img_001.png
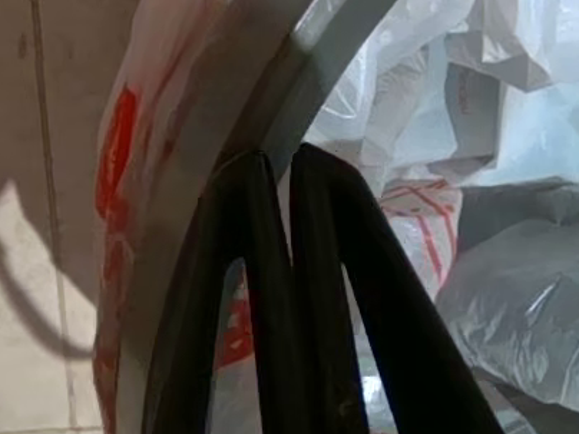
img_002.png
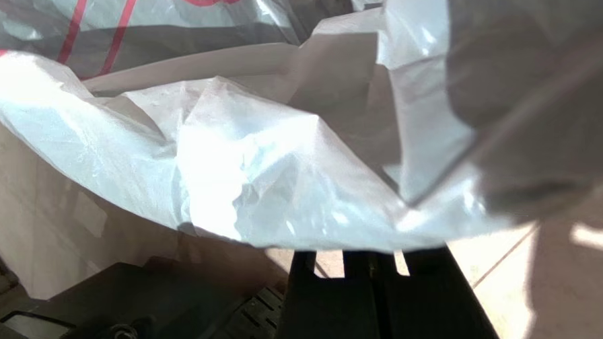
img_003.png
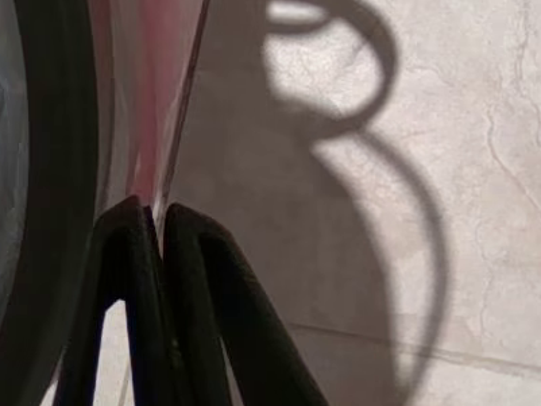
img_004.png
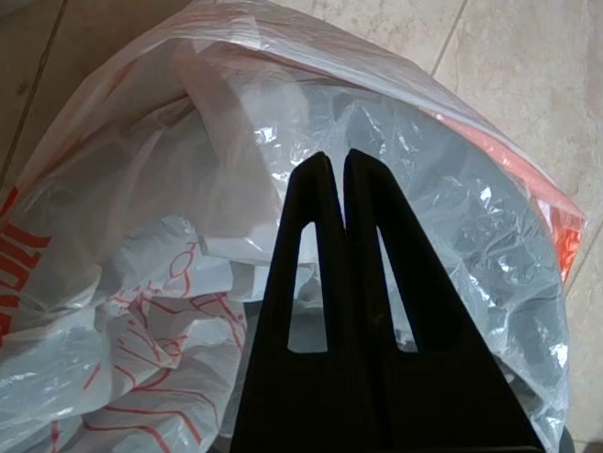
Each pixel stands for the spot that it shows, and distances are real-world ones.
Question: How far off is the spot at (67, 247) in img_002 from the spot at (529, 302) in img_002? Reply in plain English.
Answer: Roughly 748 mm in a straight line.

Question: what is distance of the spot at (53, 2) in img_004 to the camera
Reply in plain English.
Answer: That's 397 mm.

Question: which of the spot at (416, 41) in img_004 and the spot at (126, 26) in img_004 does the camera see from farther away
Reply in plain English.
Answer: The spot at (416, 41) in img_004 lies farther out.

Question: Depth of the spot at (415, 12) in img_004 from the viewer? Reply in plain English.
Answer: The camera is 505 mm from the spot at (415, 12) in img_004.

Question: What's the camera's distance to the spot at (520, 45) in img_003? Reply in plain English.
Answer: About 416 mm from the camera.

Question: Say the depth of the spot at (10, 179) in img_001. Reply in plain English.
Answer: Approximately 422 mm.

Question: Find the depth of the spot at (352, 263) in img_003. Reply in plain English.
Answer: It's roughly 453 mm from the lens.

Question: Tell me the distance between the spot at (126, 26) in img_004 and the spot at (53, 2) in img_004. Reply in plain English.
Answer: Around 51 mm, point to point.

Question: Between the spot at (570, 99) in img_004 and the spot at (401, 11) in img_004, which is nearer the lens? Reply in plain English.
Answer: The nearer one is the spot at (401, 11) in img_004.

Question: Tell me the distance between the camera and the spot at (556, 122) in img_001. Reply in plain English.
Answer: Roughly 284 mm from the viewpoint.

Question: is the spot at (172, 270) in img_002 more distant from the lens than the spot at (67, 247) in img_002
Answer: no

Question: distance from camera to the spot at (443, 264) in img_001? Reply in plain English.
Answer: The camera is 297 mm from the spot at (443, 264) in img_001.

